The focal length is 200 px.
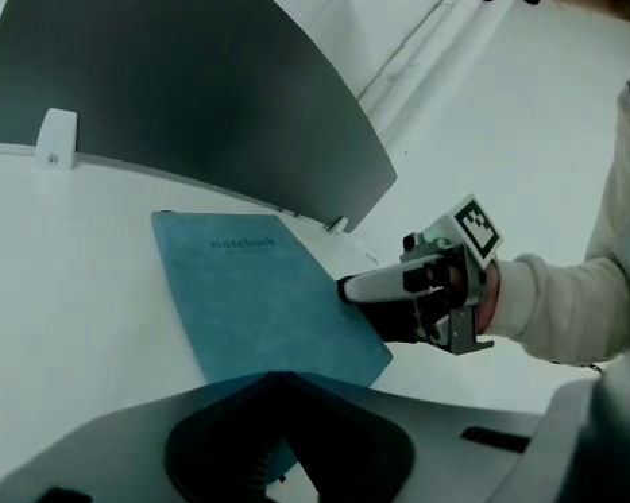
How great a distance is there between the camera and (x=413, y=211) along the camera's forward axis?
2.553 ft

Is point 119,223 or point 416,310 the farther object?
point 416,310

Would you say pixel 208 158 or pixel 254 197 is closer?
pixel 208 158

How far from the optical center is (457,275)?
182 millimetres

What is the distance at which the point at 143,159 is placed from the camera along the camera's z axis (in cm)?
18.7

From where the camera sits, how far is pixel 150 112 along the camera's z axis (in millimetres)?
159

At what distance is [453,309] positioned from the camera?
0.595ft

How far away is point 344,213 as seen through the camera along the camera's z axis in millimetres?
596

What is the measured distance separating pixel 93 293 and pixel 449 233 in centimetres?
29.2

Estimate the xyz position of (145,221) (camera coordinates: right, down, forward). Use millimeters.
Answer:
(-154, -32, 149)

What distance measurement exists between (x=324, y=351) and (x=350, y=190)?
0.45m

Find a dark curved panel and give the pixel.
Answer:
[185, 72]

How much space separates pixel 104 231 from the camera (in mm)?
110

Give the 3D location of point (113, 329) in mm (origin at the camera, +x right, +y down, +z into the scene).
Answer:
(-108, 40, 73)

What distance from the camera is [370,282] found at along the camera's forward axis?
178mm

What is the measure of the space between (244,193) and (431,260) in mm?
293

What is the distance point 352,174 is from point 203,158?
1.125 feet

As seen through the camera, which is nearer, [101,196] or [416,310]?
[101,196]
